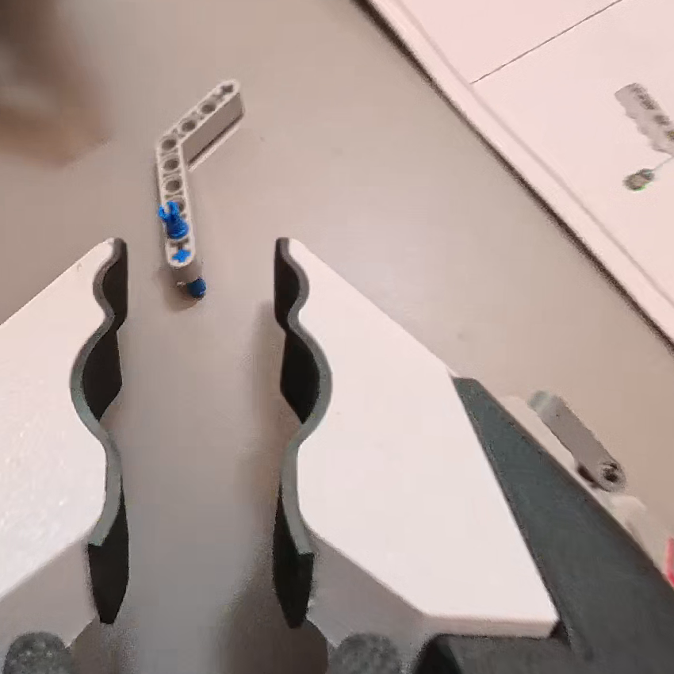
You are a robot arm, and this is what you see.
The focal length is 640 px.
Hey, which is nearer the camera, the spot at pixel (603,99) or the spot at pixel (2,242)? spot at pixel (2,242)
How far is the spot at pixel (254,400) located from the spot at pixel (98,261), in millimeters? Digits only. 62
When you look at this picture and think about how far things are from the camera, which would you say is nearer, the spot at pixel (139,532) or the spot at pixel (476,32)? spot at pixel (139,532)
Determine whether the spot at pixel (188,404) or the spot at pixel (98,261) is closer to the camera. spot at pixel (98,261)
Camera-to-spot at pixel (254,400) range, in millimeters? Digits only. 162
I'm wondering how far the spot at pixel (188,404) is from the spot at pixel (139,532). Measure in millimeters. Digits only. 33
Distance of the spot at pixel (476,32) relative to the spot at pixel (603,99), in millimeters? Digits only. 41
